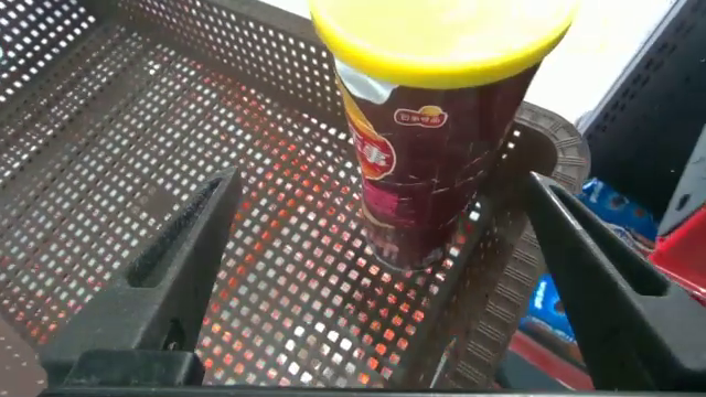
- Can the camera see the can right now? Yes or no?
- yes
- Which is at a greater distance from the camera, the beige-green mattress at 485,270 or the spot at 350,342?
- not in frame
